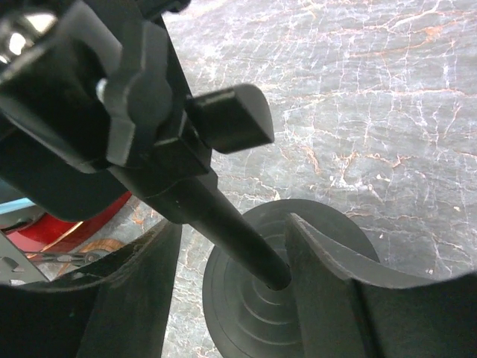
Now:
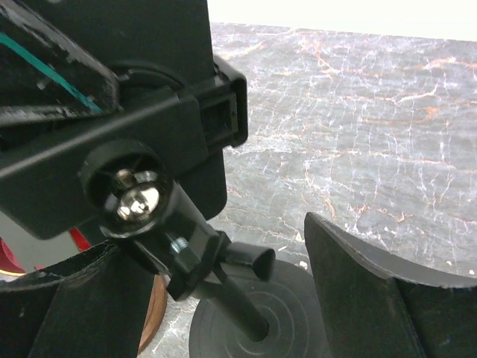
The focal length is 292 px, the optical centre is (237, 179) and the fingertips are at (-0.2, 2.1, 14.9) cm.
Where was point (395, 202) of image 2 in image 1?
[389, 144]
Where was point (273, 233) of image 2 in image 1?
[249, 196]
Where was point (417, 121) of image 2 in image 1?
[415, 46]
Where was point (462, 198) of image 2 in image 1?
[472, 128]
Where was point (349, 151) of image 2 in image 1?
[334, 92]
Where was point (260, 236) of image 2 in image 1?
[235, 201]
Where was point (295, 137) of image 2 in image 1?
[273, 87]
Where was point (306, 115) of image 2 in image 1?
[285, 61]
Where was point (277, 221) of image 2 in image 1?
[254, 183]
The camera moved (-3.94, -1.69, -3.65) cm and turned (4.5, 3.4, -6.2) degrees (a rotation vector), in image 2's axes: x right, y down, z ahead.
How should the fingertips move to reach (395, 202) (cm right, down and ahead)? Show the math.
Same point in image 1: (389, 144)
Lens distortion: small
Corrected for the turn = (389, 144) rotated by (-4.5, -3.4, 6.2) degrees = (369, 183)
Disparity in x = 369 - 395 = -26 px
Pixels from centre = 369 - 237 = 132 px
Depth = (focal length × move right - pixels from centre × move ahead) / disparity = (292 × (-3.94) - 132 × (-3.65)) / (-26) = (-1150.48 - (-481.8)) / (-26) = -668.68 / (-26) = 25.7 cm
Right of the camera = (x - centre x) × depth / focal length = (395 - 237) × 25.7 / 292 = 13.9 cm
Down from the camera = (y - centre y) × depth / focal length = (202 - 179) × 25.7 / 292 = 2.0 cm
Offset = (right, down, depth) - fingertips = (13.9, 2.0, 25.7) - (-0.2, 2.1, 14.9) = (14.1, -0.1, 10.8) cm
If I closed now, would that point be between the fingertips? no
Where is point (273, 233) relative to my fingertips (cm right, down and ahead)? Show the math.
Same point in image 1: (249, 196)
Lens distortion: small
Corrected for the turn = (249, 196) rotated by (-4.5, -3.4, 6.2) degrees = (229, 219)
Disparity in x = 229 - 273 = -44 px
Pixels from centre = 229 - 237 = -8 px
Depth = (focal length × move right - pixels from centre × move ahead) / disparity = (292 × (-3.94) - (-8) × (-3.65)) / (-44) = (-1150.48 - 29.2) / (-44) = -1179.68 / (-44) = 26.8 cm
Right of the camera = (x - centre x) × depth / focal length = (273 - 237) × 26.8 / 292 = 3.3 cm
Down from the camera = (y - centre y) × depth / focal length = (233 - 179) × 26.8 / 292 = 5.0 cm
Offset = (right, down, depth) - fingertips = (3.3, 5.0, 26.8) - (-0.2, 2.1, 14.9) = (3.5, 2.9, 11.9) cm
If I closed now, would that point be between the fingertips? no
